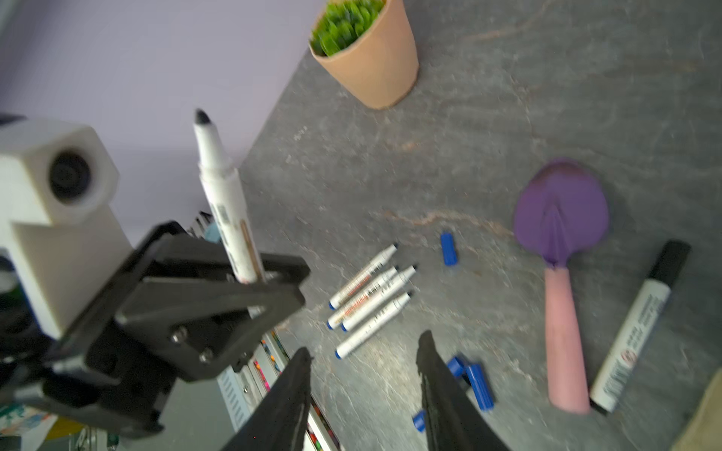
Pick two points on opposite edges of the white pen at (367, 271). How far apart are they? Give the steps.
Actual span ≈ 12.3 cm
Endpoints: (330, 307), (397, 244)
Span in the image = sqrt((397 - 330)^2 + (307 - 244)^2) = 92 px
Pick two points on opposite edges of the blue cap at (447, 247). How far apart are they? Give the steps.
Actual span ≈ 3.6 cm
Endpoints: (445, 232), (451, 265)
Span in the image = sqrt((451 - 445)^2 + (265 - 232)^2) = 34 px
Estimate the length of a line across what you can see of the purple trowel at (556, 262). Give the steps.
Actual span ≈ 17.6 cm
Endpoints: (547, 359), (567, 159)
Span in the image = sqrt((567 - 547)^2 + (359 - 159)^2) = 201 px
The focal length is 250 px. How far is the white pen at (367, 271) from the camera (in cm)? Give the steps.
Distance from the camera = focal length * actual span / span in the image = 250 * 12.3 / 92 = 33.4 cm
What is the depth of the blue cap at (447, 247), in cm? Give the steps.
Distance from the camera = focal length * actual span / span in the image = 250 * 3.6 / 34 = 26.5 cm
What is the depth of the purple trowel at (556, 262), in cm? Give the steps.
Distance from the camera = focal length * actual span / span in the image = 250 * 17.6 / 201 = 21.9 cm
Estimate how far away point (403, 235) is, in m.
0.333
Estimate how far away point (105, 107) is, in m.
0.477
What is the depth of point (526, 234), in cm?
24.4
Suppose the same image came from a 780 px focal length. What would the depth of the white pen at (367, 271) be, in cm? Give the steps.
Distance from the camera = focal length * actual span / span in the image = 780 * 12.3 / 92 = 104.3 cm
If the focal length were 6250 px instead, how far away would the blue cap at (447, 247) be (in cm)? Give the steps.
Distance from the camera = focal length * actual span / span in the image = 6250 * 3.6 / 34 = 661.8 cm
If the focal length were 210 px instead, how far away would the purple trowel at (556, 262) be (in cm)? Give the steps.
Distance from the camera = focal length * actual span / span in the image = 210 * 17.6 / 201 = 18.4 cm
